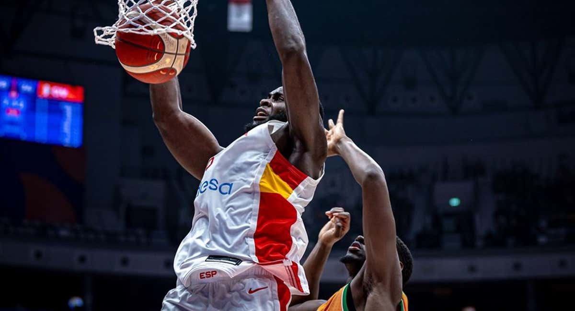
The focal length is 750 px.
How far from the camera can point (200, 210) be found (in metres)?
2.98

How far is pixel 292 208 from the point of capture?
298cm

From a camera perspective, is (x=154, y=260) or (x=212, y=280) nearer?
(x=212, y=280)

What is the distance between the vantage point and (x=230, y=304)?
2.78 metres

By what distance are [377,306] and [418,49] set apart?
21069 millimetres

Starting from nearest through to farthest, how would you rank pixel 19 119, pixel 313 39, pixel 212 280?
1. pixel 212 280
2. pixel 19 119
3. pixel 313 39

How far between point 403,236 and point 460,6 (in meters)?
6.68

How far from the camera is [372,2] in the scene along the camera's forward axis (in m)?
21.2

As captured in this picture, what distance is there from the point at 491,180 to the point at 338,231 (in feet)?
62.7

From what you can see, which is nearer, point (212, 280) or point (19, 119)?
point (212, 280)

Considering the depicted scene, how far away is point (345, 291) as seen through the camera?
3936mm

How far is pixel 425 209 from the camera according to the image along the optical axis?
22.8m

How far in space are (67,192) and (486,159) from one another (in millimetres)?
12365

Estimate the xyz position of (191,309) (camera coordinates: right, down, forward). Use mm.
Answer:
(-353, 569, 2771)

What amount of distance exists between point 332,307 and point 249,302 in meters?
1.20

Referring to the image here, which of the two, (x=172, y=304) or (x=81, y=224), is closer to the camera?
(x=172, y=304)

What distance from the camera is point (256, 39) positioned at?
76.0ft

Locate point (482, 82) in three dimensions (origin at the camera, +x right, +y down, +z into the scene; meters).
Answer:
(6.24, -2.34, 24.02)

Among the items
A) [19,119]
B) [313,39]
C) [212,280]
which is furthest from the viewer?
[313,39]

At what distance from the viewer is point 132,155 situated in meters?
22.1

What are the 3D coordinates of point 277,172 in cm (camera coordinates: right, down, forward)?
(-4, 7, 300)

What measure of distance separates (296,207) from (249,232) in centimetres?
26

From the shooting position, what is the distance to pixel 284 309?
2895mm
